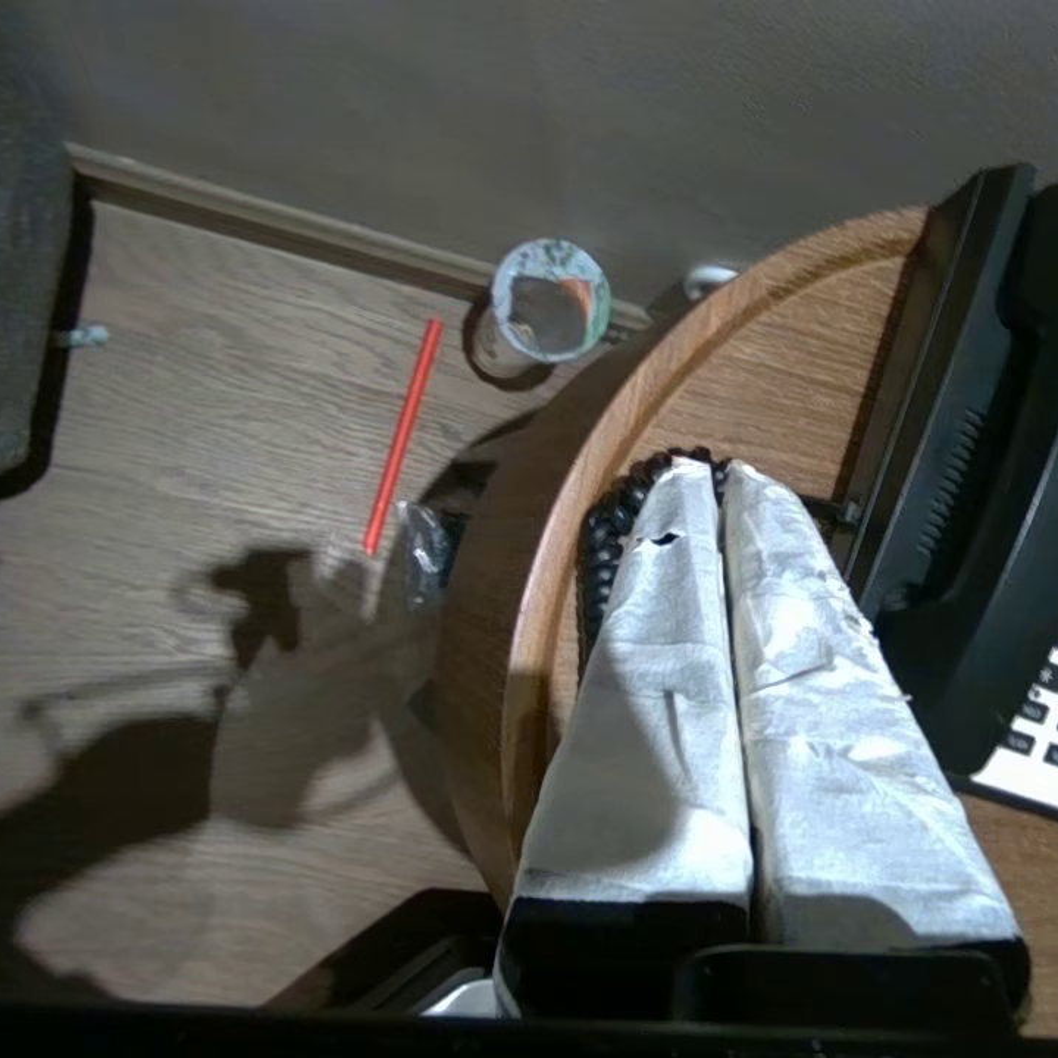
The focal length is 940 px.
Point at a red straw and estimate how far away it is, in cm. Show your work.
Position in the image: (403, 437)
Edge pixels: (367, 552), (437, 319)
Apparent size = sqrt((437 - 367)**2 + (552 - 319)**2) = 243 px
Actual size ~ 23.5 cm
Depth = focal length * actual size / apparent size = 940 * 23.5 / 243 = 90.9 cm
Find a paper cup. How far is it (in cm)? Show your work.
Position in the image: (548, 307)
Edge pixels: (490, 295), (603, 334)
Apparent size = sqrt((603 - 490)**2 + (334 - 295)**2) = 120 px
Actual size ~ 9.8 cm
Depth = focal length * actual size / apparent size = 940 * 9.8 / 120 = 76.8 cm
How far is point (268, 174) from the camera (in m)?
0.692
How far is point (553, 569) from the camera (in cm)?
32.0
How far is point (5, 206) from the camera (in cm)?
55.0
